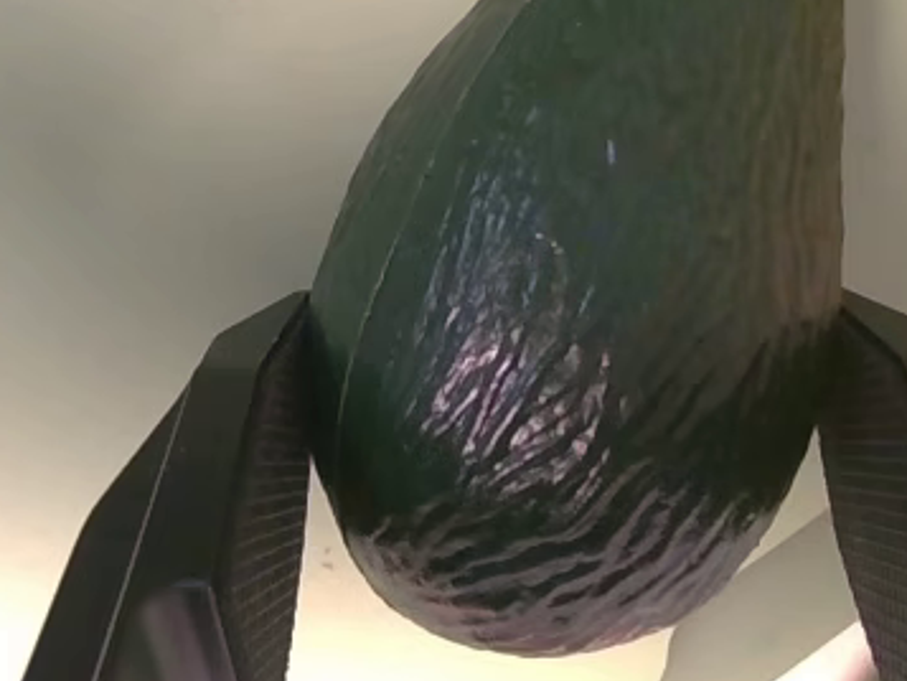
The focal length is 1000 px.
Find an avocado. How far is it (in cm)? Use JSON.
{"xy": [577, 293], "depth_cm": 9.5}
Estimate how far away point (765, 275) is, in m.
0.101
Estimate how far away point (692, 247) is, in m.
0.097
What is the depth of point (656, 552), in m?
0.102
